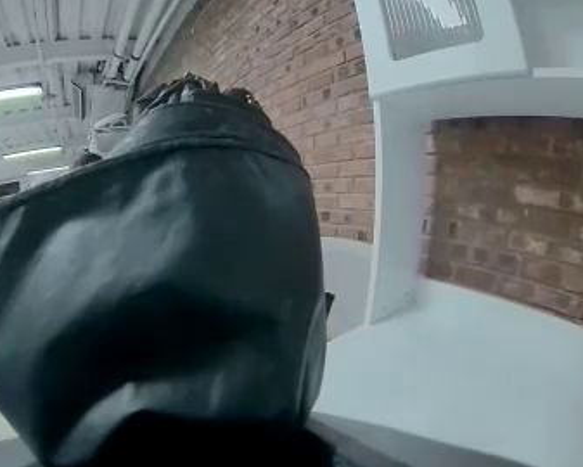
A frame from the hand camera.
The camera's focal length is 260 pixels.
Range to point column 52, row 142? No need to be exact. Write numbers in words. One hundred eighteen inches.
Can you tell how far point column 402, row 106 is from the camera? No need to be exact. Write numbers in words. Twenty-three inches.
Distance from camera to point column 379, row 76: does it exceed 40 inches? No.
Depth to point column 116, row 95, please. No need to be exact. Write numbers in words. One hundred three inches.
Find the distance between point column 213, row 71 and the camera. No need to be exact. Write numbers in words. Fifty-eight inches.
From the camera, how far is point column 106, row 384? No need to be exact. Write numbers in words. Two inches.
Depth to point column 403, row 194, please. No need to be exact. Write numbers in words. Twenty-five inches.
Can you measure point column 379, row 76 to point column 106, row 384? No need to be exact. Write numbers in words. Twenty-four inches.
